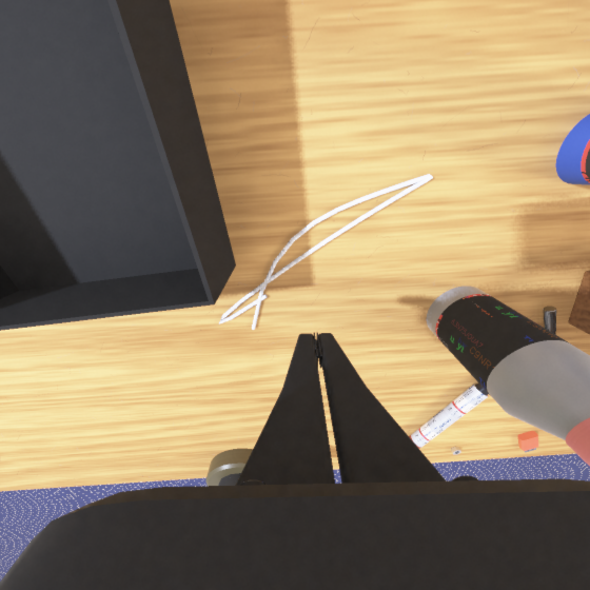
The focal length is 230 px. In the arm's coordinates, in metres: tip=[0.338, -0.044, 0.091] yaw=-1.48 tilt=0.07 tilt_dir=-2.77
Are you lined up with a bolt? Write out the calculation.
Bolt: pixel (550, 318)
Going straight down, the gripper lands at: (303, 272)
Gap right in the picture ≈ 0.214 m
Gap up in the picture ≈ -0.045 m
Picture right, in the arm's axes = (cos(yaw), sin(yaw)) = (cos(-1.48), sin(-1.48)) = (0.091, -0.996)
Picture up, in the arm's axes = (-sin(yaw), cos(yaw)) = (0.996, 0.091)
Move = gap right × picture right + gap up × picture up = 0.214 × (0.091, -0.996) + (-0.045) × (0.996, 0.091) = (-0.025, -0.217) m
Target = tip + move = (0.338, -0.044) + (-0.025, -0.217) = (0.313, -0.261) m
Length of the move = √((-0.025)² + (-0.217)²) = 0.218 m
Lined up (within 0.02 m)? 0.218 ≥ 0.02, so no
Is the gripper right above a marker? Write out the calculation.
Marker: pixel (449, 414)
Going straight down, the gripper lands at: (303, 272)
Gap right in the picture ≈ 0.160 m
Gap up in the picture ≈ -0.167 m
Picture right, in the arm's axes = (cos(yaw), sin(yaw)) = (cos(-1.48), sin(-1.48)) = (0.091, -0.996)
Picture up, in the arm's axes = (-sin(yaw), cos(yaw)) = (0.996, 0.091)
Move = gap right × picture right + gap up × picture up = 0.160 × (0.091, -0.996) + (-0.167) × (0.996, 0.091) = (-0.152, -0.175) m
Target = tip + move = (0.338, -0.044) + (-0.152, -0.175) = (0.186, -0.219) m
Length of the move = √((-0.152)² + (-0.175)²) = 0.232 m
Lined up (within 0.02 m)? 0.232 ≥ 0.02, so no
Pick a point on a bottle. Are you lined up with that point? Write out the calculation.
Bottle: pixel (517, 364)
Going straight down, the gripper lands at: (303, 272)
Gap right in the picture ≈ 0.115 m
Gap up in the picture ≈ -0.026 m
Picture right, in the arm's axes = (cos(yaw), sin(yaw)) = (cos(-1.48), sin(-1.48)) = (0.091, -0.996)
Picture up, in the arm's axes = (-sin(yaw), cos(yaw)) = (0.996, 0.091)
Move = gap right × picture right + gap up × picture up = 0.115 × (0.091, -0.996) + (-0.026) × (0.996, 0.091) = (-0.015, -0.117) m
Target = tip + move = (0.338, -0.044) + (-0.015, -0.117) = (0.323, -0.161) m
Length of the move = √((-0.015)² + (-0.117)²) = 0.118 m
Lined up (within 0.02 m)? 0.118 ≥ 0.02, so no
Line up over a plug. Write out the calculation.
Plug: pixel (528, 440)
Going straight down, the gripper lands at: (303, 272)
Gap right in the picture ≈ 0.283 m
Gap up in the picture ≈ -0.231 m
Picture right, in the arm's axes = (cos(yaw), sin(yaw)) = (cos(-1.48), sin(-1.48)) = (0.091, -0.996)
Picture up, in the arm's axes = (-sin(yaw), cos(yaw)) = (0.996, 0.091)
Move = gap right × picture right + gap up × picture up = 0.283 × (0.091, -0.996) + (-0.231) × (0.996, 0.091) = (-0.204, -0.303) m
Target = tip + move = (0.338, -0.044) + (-0.204, -0.303) = (0.134, -0.347) m
Length of the move = √((-0.204)² + (-0.303)²) = 0.365 m
Lined up to begin with (within 0.02 m)? 0.365 ≥ 0.02, so no
